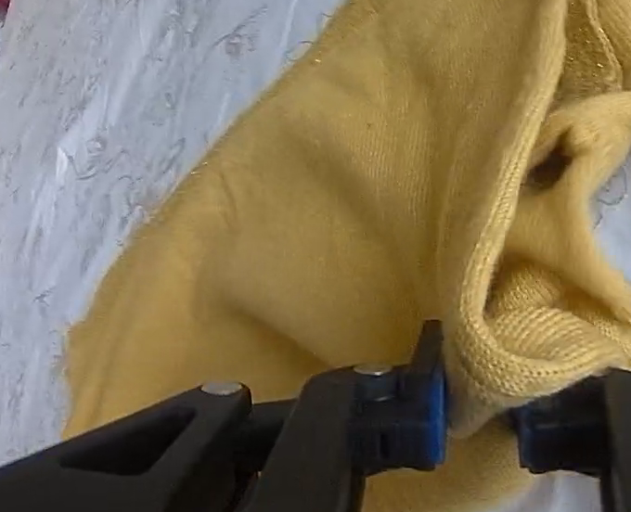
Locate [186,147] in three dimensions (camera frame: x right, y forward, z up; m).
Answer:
(-0.080, 0.416, 0.064)

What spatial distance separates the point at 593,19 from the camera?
0.164 meters

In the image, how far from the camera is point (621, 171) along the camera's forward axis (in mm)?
175

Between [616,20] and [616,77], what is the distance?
0.016 meters

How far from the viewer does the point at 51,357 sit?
21.24 inches

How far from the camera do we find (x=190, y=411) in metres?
0.094

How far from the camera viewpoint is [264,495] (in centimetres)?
7.1

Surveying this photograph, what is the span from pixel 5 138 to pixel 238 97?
68.8 centimetres

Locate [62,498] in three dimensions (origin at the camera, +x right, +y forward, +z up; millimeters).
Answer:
(-29, 69, -26)

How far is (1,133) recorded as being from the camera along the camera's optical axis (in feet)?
3.123

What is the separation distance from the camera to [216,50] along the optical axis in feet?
1.369

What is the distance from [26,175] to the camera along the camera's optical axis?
0.783 metres

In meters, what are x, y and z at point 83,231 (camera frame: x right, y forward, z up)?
(-0.188, 0.537, 0.016)

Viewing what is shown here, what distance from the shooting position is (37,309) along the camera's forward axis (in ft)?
2.005
